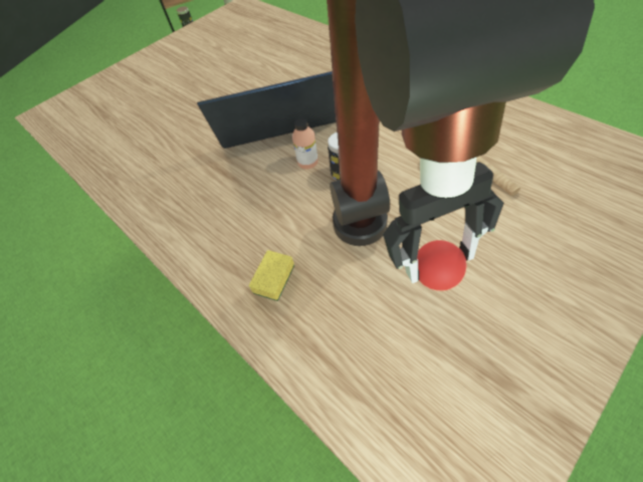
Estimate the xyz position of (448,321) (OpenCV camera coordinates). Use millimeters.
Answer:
(233, 148, 677)

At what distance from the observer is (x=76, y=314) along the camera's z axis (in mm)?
1482

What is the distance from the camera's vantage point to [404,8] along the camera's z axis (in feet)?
0.57

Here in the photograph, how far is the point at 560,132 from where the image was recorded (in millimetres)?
920

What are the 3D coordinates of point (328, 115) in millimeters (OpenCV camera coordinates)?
(17, -333, 985)

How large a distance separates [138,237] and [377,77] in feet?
2.59

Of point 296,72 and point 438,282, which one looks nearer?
point 438,282

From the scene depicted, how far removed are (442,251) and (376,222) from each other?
1.278ft

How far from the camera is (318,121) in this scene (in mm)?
998

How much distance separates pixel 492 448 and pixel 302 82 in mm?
779

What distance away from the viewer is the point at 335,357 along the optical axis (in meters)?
0.66

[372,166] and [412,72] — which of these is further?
[372,166]

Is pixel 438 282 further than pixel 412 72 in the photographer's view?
Yes

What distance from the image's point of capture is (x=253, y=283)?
0.72 meters

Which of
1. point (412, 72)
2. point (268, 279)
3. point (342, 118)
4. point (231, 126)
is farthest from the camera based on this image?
point (231, 126)

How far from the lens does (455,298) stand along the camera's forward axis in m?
0.70

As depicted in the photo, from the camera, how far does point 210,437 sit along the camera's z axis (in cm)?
117.8

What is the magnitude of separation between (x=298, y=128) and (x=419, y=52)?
69.5 cm

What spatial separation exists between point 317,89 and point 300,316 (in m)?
0.52

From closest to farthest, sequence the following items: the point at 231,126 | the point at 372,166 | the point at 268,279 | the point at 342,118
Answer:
1. the point at 342,118
2. the point at 372,166
3. the point at 268,279
4. the point at 231,126

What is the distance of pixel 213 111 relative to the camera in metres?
0.84

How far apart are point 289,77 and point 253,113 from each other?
359 millimetres

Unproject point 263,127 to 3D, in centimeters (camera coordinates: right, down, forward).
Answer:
(-15.0, -29.5, 95.8)
